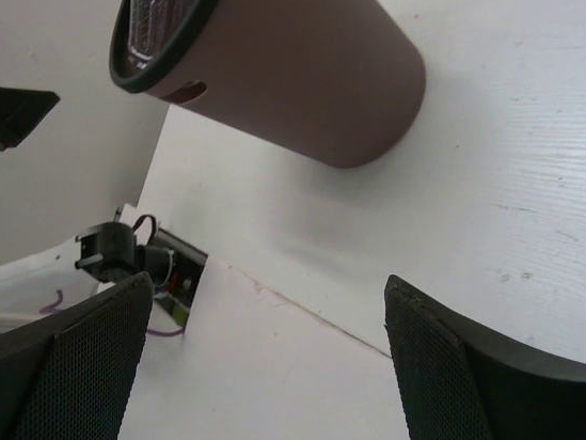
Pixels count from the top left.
distance from camera to point [183, 438] (millimetres) = 568
point [314, 138] vs point [221, 218] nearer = point [314, 138]
distant one of point [43, 264], point [574, 343] = point [43, 264]
